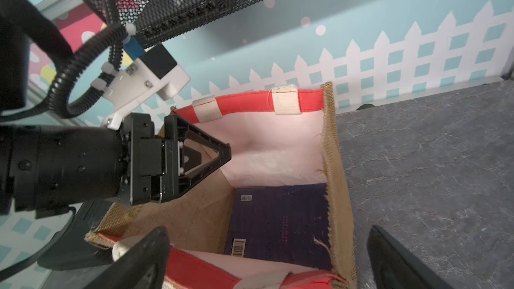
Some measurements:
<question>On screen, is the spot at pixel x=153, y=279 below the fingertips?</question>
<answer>yes</answer>
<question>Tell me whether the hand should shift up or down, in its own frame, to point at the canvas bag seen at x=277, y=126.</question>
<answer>down</answer>
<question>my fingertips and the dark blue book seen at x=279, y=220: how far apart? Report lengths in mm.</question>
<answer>302 mm</answer>
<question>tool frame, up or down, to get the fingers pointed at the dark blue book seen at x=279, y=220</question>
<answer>down</answer>
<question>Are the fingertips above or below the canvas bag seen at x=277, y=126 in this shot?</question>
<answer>below</answer>
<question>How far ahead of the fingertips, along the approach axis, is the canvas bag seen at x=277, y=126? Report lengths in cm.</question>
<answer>21.1 cm</answer>
